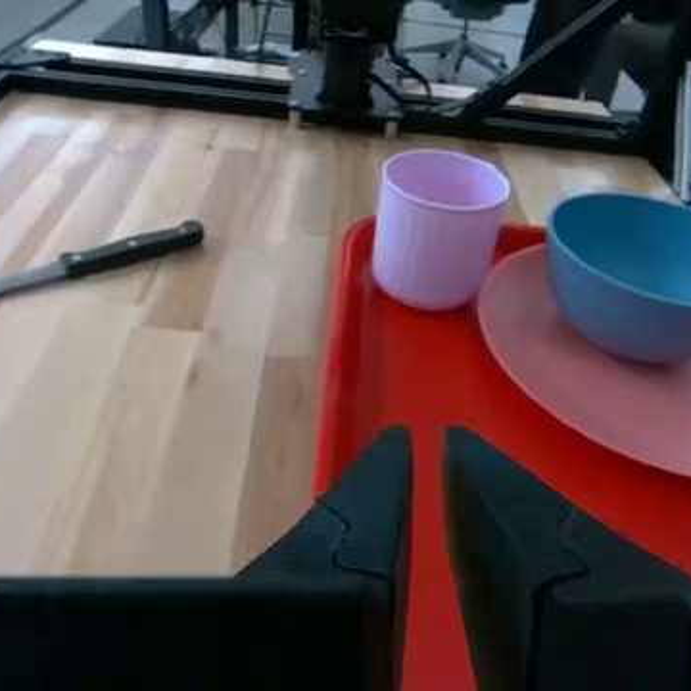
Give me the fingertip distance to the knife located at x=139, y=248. Estimated at 41.1 cm.
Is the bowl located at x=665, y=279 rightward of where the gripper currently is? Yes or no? Yes
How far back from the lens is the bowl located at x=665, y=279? Its depth is about 47.4 cm.
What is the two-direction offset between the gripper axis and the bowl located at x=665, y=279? It's 21.0 cm right and 5.5 cm down.
